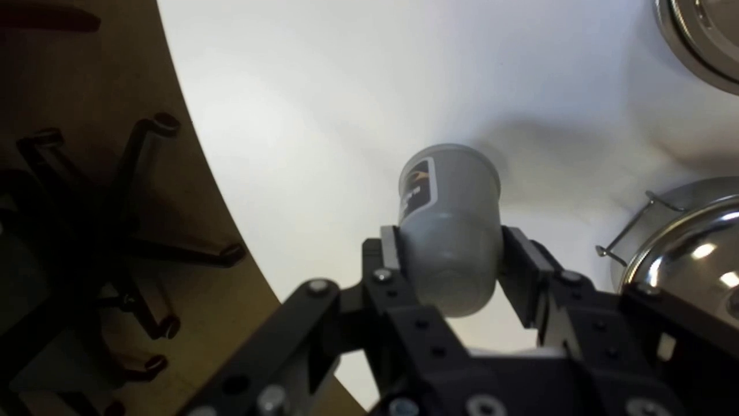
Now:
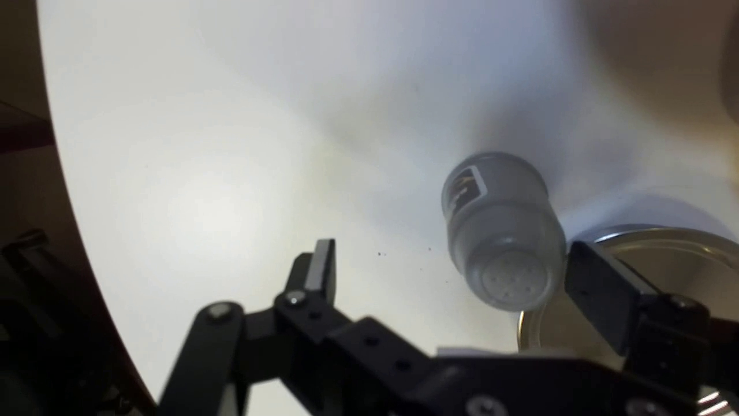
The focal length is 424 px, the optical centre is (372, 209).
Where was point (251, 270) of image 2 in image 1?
out of view
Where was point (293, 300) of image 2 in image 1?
on the gripper
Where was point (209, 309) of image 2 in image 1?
on the gripper
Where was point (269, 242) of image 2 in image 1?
out of view
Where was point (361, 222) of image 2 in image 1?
out of view
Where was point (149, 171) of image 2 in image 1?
out of view
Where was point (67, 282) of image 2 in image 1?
[79, 185]
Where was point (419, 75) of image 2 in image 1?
out of view
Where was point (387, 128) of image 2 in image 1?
out of view
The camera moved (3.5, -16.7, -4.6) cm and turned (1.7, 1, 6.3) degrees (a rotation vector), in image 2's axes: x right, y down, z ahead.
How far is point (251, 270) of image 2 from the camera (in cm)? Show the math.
Same point in image 1: out of view, so can't triangulate
Depth by eye: about 24.8 cm
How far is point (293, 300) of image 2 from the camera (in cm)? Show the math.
Same point in image 1: it moves with the camera, so can't triangulate
Depth by eye: about 11.3 cm
